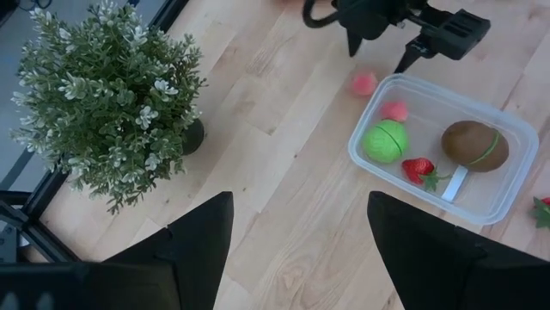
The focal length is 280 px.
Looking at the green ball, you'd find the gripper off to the left in this shot.
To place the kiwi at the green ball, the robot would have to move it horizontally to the left in the image.
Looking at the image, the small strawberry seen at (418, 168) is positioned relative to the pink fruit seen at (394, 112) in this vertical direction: down.
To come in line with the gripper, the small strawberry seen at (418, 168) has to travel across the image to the left.
